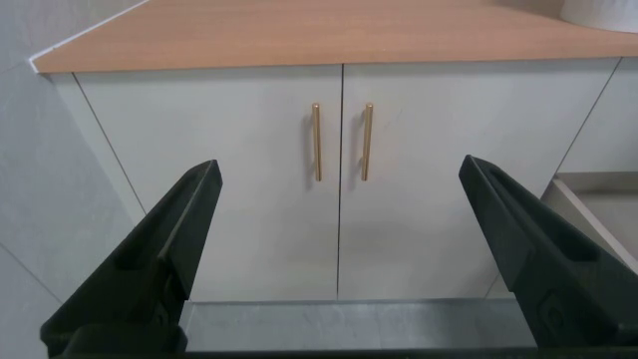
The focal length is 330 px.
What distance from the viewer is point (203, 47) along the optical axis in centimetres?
49.7

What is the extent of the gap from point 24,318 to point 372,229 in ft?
1.98

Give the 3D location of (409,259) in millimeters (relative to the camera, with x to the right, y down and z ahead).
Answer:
(221, 183, 791)

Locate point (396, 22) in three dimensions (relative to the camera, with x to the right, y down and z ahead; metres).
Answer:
(0.156, -0.329, 0.649)

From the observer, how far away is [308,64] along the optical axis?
1.518 feet

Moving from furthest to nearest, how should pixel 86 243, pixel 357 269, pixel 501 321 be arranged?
1. pixel 501 321
2. pixel 357 269
3. pixel 86 243

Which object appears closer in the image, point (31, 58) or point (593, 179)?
point (31, 58)

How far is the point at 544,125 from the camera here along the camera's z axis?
0.54 metres

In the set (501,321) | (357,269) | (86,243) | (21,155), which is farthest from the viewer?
(501,321)

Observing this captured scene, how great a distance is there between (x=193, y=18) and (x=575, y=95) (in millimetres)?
708

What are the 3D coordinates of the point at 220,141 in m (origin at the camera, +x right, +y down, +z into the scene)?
(-0.169, -0.075, 0.557)

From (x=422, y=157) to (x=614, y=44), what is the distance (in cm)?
31.1

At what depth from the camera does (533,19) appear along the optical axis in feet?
1.95

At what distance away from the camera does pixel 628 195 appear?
661 millimetres

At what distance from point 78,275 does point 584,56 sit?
34.33 inches

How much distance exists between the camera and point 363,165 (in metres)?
0.57

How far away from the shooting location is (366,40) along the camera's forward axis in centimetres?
52.9

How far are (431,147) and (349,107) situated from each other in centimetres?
16.8

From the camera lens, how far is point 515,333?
0.94 metres

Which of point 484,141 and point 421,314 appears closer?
point 484,141

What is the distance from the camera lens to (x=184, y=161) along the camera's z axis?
58.4 cm

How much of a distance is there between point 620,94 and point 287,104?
0.53m

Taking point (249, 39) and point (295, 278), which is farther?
point (295, 278)
